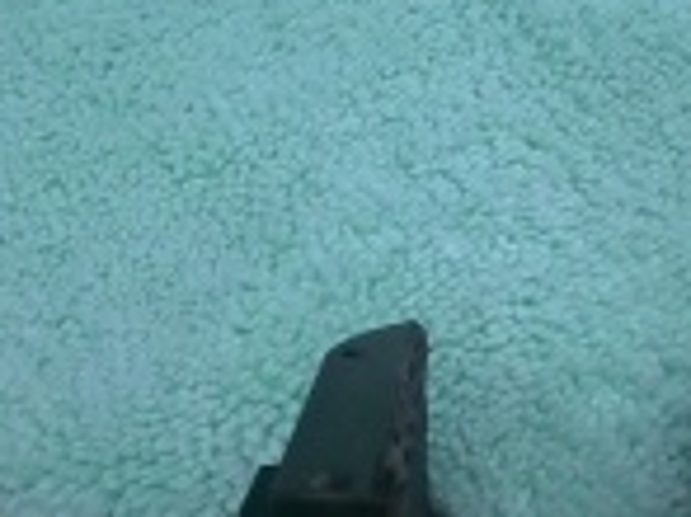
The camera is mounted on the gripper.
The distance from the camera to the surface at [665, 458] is 9 centimeters.
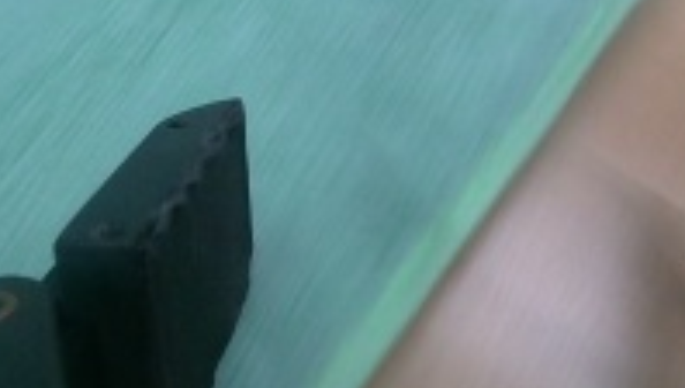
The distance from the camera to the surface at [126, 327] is 7 centimeters.
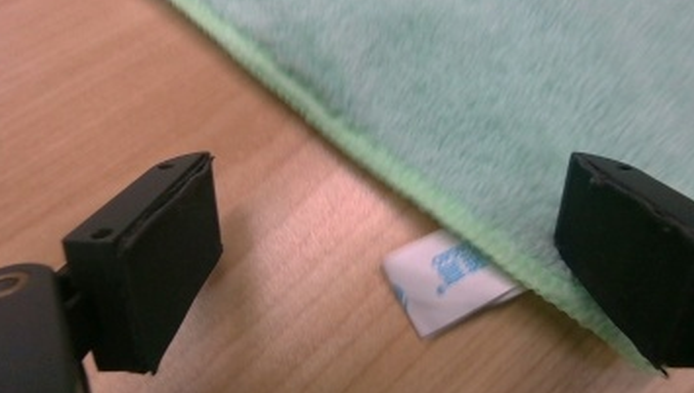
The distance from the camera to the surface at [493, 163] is 11 centimeters.
